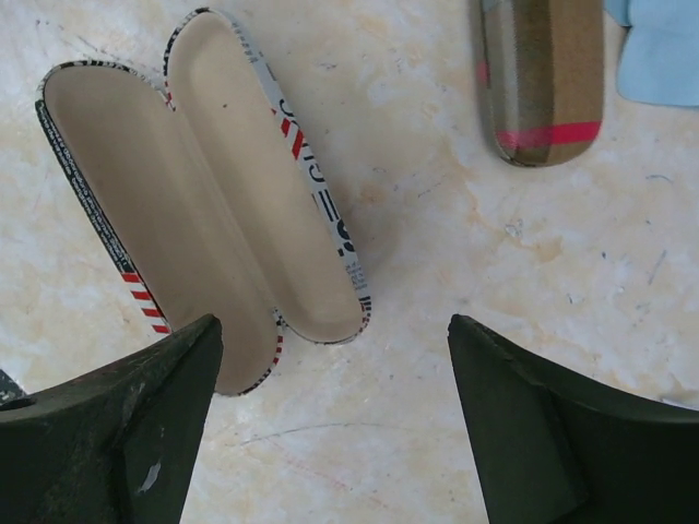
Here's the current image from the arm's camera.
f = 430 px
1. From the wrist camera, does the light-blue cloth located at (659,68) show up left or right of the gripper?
Going by the photo, right.
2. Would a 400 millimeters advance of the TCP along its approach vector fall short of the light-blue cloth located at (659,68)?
No
